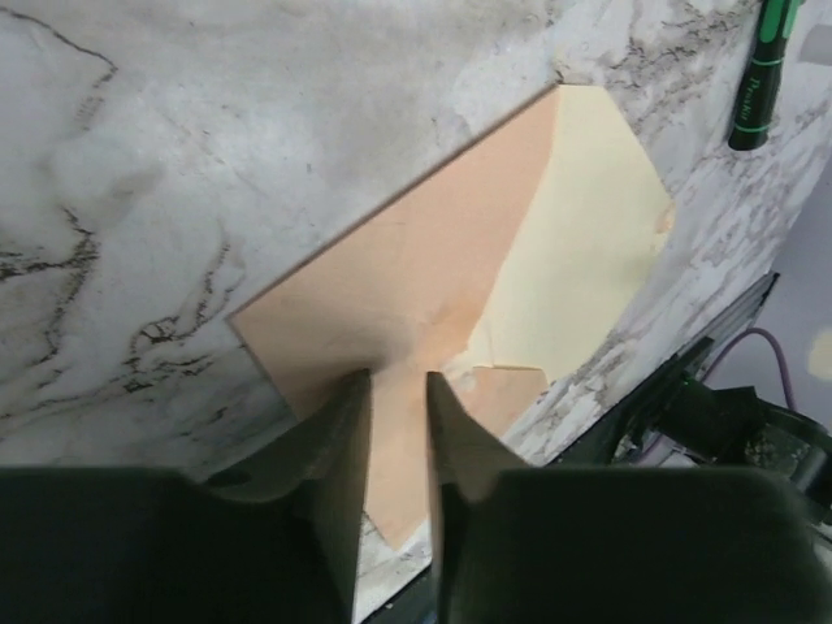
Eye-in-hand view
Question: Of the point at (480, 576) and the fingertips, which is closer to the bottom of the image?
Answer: The point at (480, 576).

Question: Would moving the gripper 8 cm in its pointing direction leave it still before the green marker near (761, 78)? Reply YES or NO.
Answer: YES.

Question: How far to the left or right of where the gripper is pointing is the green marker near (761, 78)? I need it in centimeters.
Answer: right 17.3

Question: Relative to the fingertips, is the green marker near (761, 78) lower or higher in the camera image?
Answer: Higher.

